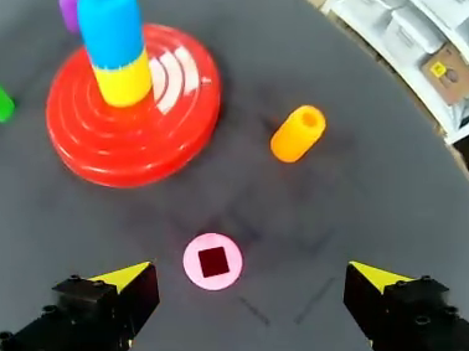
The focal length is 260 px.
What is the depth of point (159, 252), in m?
0.189
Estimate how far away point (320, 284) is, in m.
0.210
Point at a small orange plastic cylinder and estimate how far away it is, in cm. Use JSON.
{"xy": [302, 130], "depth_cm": 19.2}
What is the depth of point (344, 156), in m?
0.254
